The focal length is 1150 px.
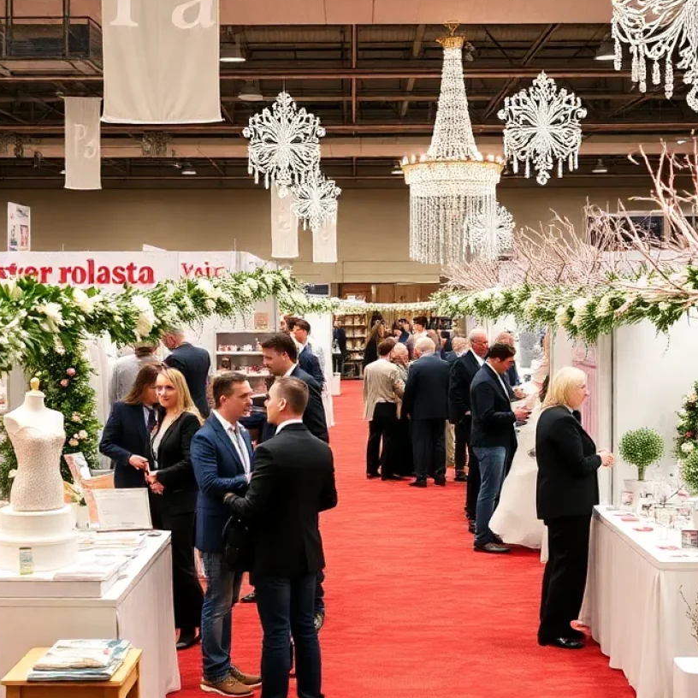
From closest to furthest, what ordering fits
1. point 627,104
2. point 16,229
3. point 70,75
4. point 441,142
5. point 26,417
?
1. point 26,417
2. point 70,75
3. point 441,142
4. point 16,229
5. point 627,104

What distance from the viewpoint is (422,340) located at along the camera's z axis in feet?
38.8

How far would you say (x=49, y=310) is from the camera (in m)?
4.58

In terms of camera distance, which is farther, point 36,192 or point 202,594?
point 36,192

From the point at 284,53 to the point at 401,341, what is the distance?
18.0 ft

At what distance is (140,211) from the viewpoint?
91.2ft

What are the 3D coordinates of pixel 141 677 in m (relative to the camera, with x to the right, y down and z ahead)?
(-0.82, 1.29, 4.55)

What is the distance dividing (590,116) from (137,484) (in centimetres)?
1565

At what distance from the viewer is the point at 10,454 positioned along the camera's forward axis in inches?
271

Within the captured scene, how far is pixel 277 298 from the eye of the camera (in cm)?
1381

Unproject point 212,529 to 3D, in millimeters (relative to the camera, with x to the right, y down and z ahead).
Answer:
(-614, 810, 5196)

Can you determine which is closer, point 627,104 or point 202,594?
point 202,594

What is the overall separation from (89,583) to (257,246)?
24043 millimetres

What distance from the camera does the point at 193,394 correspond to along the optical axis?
889cm

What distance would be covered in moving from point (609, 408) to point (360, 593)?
2.04m

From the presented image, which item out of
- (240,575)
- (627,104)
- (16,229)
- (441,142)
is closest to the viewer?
(240,575)

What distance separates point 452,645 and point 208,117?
10.6ft

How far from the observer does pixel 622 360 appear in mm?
6821

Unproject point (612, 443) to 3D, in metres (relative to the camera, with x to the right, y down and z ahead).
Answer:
(1.57, 0.56, 6.86)

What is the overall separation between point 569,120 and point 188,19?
640 cm

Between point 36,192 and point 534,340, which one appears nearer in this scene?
point 534,340

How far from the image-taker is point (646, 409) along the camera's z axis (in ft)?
22.2

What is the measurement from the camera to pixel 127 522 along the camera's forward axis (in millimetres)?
5253
